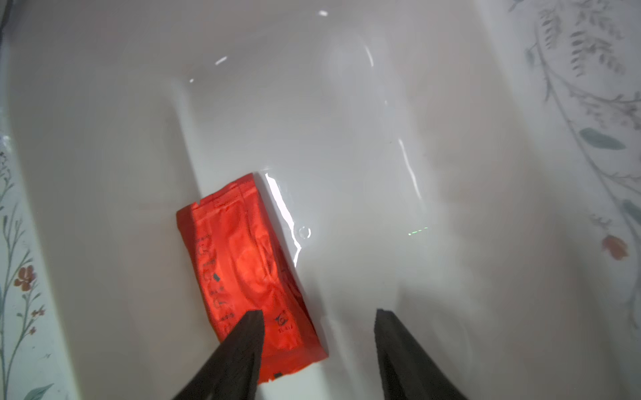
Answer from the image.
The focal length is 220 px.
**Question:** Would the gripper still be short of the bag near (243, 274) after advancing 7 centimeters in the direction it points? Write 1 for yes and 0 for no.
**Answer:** 0

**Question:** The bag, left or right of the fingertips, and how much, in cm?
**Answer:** left 4.7

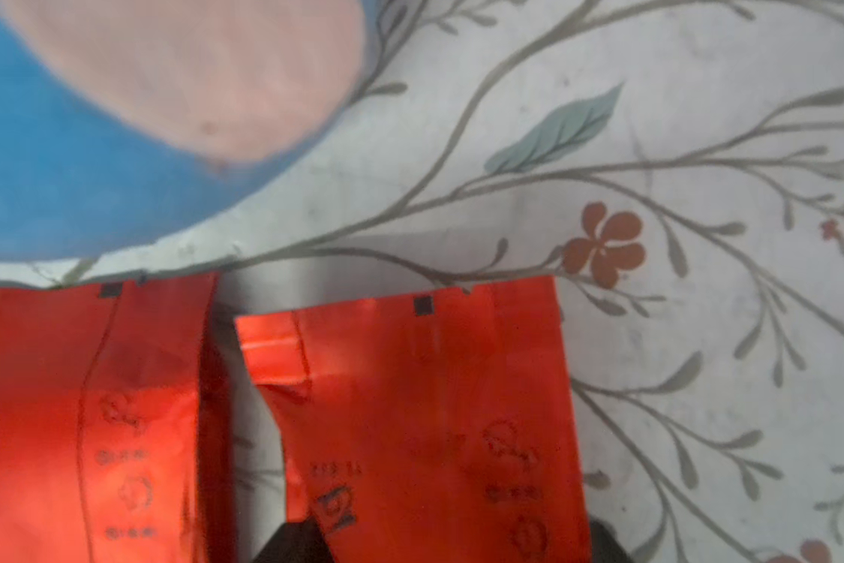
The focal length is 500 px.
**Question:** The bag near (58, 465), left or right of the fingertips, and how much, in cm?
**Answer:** left 6.7

